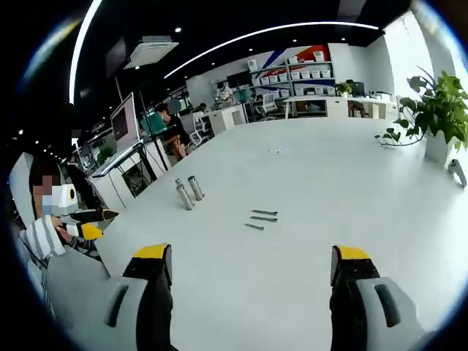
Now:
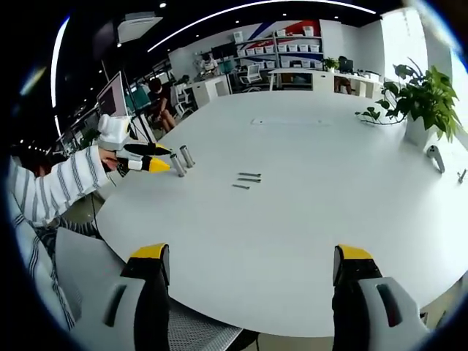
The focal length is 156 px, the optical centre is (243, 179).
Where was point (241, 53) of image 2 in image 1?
[256, 81]
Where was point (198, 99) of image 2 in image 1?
[215, 127]
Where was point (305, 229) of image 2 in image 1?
hidden
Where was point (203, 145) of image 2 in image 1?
[215, 175]
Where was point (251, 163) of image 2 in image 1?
[266, 198]
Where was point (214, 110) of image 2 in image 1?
[229, 139]
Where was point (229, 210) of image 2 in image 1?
[238, 252]
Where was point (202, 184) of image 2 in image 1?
[210, 220]
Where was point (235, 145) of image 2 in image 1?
[249, 177]
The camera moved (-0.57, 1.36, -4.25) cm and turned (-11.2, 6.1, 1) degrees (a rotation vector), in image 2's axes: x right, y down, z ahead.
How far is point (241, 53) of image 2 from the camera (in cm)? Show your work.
Same point in image 1: (256, 81)
Lens distortion: too large to triangulate
Depth ≈ 397.5 cm
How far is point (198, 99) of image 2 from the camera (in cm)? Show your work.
Same point in image 1: (215, 127)
Lens distortion: too large to triangulate
Depth ≈ 313.6 cm
